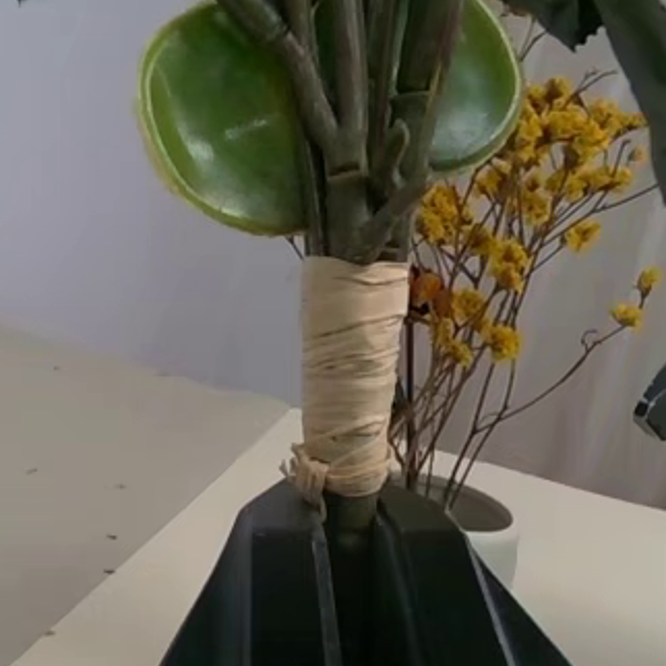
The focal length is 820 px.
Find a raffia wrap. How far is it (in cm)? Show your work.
Pixel: (344, 371)
Edge pixels: (348, 495), (356, 266)
Apparent span = √((356 - 348)² + (495 - 266)²) = 229 px
True span ≈ 2.5 cm
Distance = focal length · true span / apparent span = 820 · 2.5 / 229 = 9.0 cm
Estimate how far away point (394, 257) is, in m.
0.089
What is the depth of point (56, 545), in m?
0.481
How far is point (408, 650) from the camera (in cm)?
6.8
